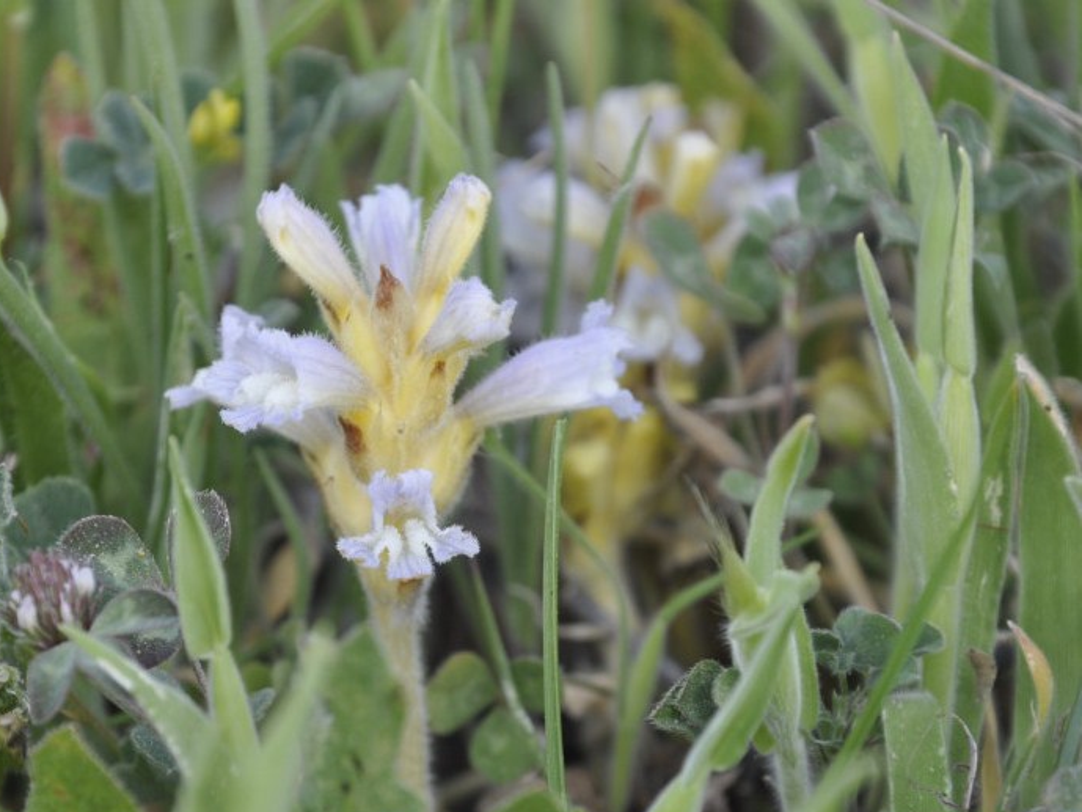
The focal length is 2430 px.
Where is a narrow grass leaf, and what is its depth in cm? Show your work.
Pixel: (550, 624)
Edges: (553, 426), (562, 806)
Span in pixels = sqrt((562 - 553)^2 + (806 - 426)^2) = 380 px
Real span: about 3.4 cm
Depth = focal length * real span / span in pixels = 2430 * 3.4 / 380 = 21.7 cm
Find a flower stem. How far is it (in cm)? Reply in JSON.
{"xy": [409, 677], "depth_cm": 23.8}
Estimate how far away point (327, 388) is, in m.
0.221
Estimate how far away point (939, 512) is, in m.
0.230
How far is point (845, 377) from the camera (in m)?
0.304
